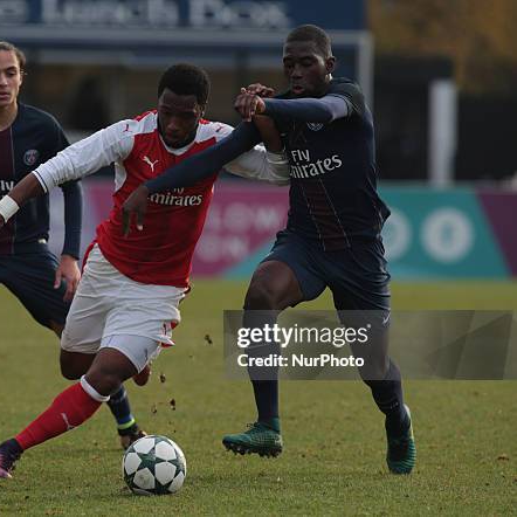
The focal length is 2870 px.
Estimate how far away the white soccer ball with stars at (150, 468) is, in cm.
1338.3
